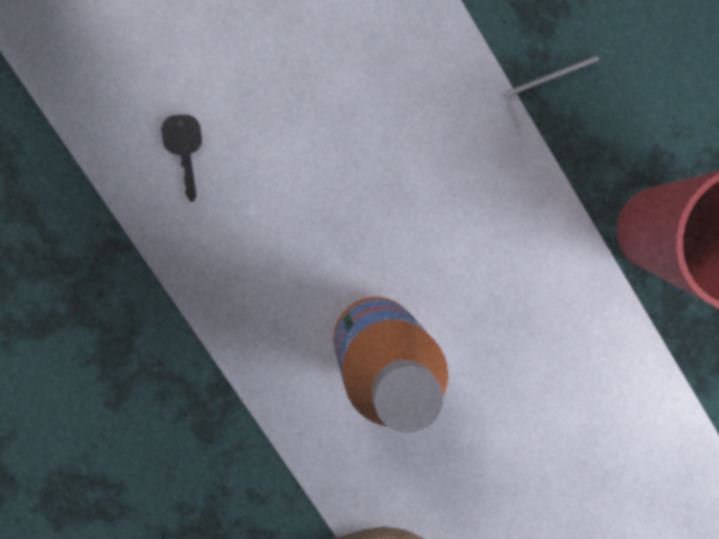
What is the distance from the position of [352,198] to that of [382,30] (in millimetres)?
98

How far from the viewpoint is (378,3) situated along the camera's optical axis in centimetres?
45.3

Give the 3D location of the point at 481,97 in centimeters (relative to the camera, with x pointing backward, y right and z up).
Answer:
(-46.4, 7.2, 10.2)

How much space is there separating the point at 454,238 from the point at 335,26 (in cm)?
14.3

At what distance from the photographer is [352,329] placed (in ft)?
1.340

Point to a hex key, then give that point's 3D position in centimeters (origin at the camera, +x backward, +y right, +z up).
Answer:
(541, 81), at (-46.3, 10.7, 11.0)

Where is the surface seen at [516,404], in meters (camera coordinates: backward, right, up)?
(-0.486, 0.098, -0.084)

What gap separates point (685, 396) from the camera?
19.50 inches

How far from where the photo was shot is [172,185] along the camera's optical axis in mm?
454

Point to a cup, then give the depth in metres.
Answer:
(715,235), 0.463 metres

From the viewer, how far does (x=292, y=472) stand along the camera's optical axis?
0.479 m

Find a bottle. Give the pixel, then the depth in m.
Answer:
(390, 364), 0.346 m

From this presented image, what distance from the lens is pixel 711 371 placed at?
1.631ft

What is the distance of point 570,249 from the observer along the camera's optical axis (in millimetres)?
478

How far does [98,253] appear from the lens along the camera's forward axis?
456 millimetres

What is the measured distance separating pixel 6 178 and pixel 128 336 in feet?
0.382

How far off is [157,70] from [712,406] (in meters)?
0.400
